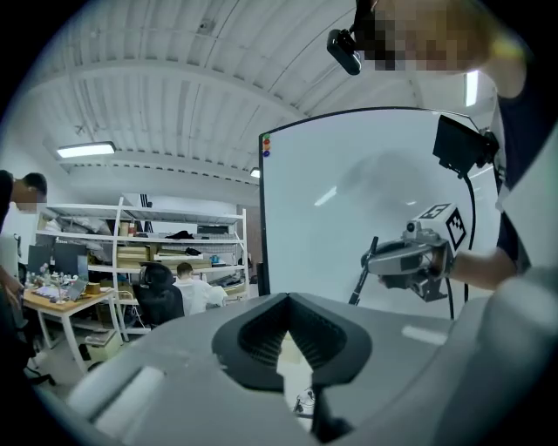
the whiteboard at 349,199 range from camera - 0.363 m
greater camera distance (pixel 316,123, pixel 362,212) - Pixel 316,123
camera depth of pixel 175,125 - 1.191 m
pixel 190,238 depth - 1.634 m
